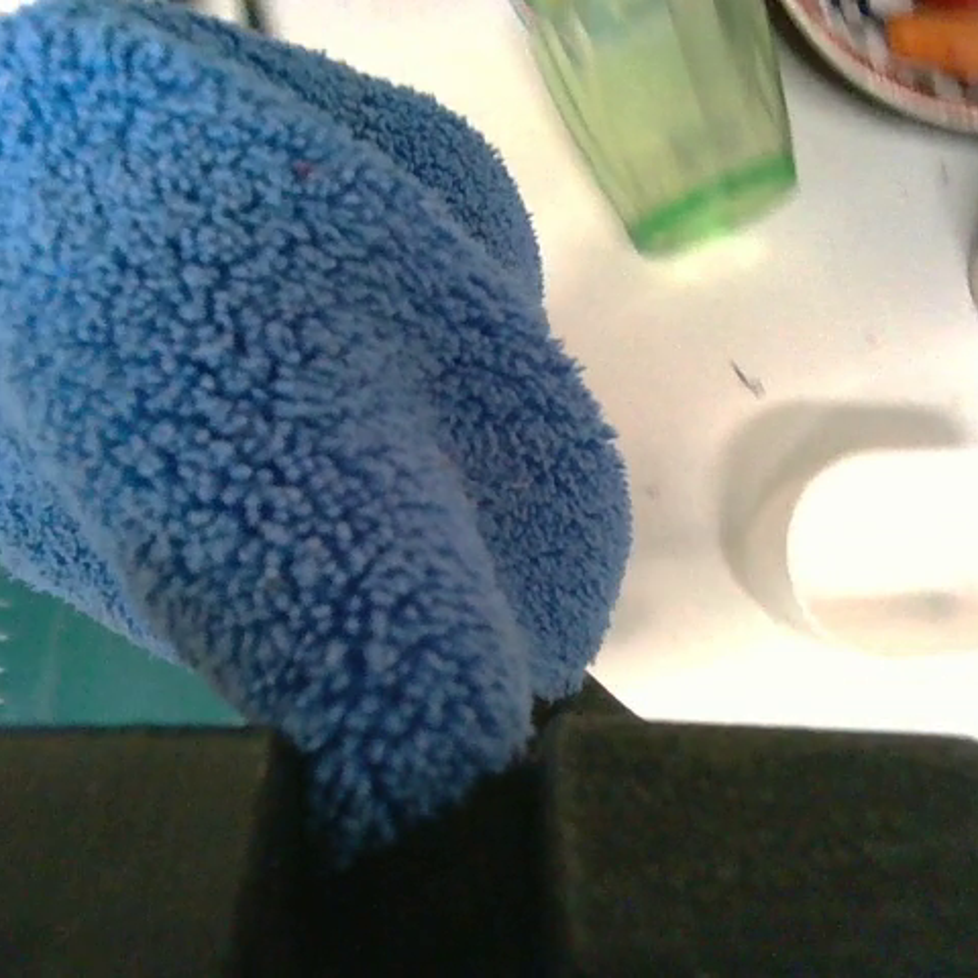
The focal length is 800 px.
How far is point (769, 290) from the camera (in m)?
0.32
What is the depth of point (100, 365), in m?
0.07
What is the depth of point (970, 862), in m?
0.03
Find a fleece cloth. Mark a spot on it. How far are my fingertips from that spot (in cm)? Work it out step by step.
Where the fingertips would meet: at (427, 591), depth: about 14.9 cm
Fleece cloth: at (123, 245), depth: about 6.6 cm
Ahead = object depth - fingertip depth = 6.6 - 14.9 = -8.3 cm
Right of the fingertips: about -2.2 cm
Down from the fingertips: about -3.9 cm
Distance = sqrt(ahead^2 + right^2 + down^2) = sqrt((-8.3)^2 + (-2.2)^2 + (-3.9)^2) = 9.4 cm
